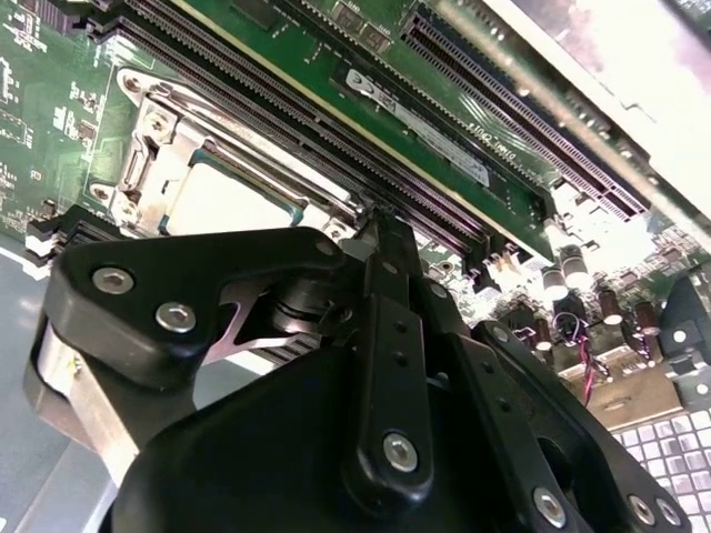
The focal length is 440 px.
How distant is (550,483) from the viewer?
0.069m

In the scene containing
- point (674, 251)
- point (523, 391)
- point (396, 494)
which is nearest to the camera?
point (396, 494)

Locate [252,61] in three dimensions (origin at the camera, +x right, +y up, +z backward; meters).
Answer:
(-0.029, 0.057, -0.124)

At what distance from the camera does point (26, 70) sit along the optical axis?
14.2 centimetres

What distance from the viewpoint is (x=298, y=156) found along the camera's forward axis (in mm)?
146

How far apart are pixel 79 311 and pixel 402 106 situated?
0.090m

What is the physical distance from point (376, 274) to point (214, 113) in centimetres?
7.6

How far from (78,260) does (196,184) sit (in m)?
0.084

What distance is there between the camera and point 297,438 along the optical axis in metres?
0.068

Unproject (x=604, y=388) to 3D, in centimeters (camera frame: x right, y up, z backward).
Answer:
(10.5, -5.2, -18.3)

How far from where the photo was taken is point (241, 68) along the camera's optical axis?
0.413 feet

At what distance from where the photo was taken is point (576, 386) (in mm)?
189

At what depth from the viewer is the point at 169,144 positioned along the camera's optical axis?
0.145 metres

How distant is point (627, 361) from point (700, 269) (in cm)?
4.4

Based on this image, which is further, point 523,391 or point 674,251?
point 674,251

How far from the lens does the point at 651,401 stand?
0.537ft

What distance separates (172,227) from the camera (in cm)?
17.2

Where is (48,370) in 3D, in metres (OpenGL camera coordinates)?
(-0.056, -0.020, -0.080)

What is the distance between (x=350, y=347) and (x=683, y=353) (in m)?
0.137

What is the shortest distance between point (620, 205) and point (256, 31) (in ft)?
0.368

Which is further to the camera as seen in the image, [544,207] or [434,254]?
[434,254]

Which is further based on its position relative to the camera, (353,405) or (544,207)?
(544,207)

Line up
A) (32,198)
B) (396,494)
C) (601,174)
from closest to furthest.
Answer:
(396,494), (601,174), (32,198)
